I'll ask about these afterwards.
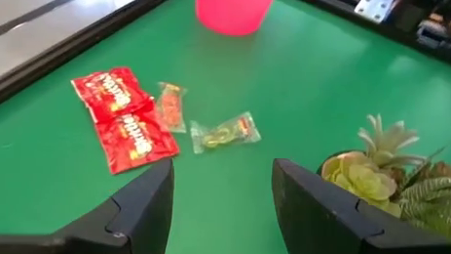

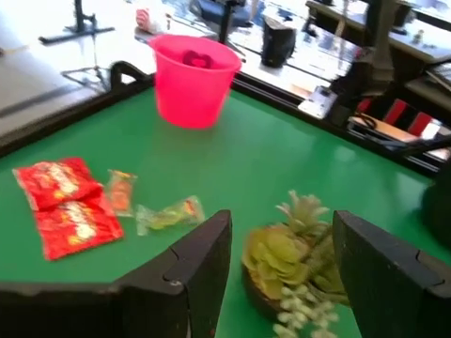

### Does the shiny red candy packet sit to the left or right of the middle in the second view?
Left

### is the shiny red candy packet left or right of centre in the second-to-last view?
Left

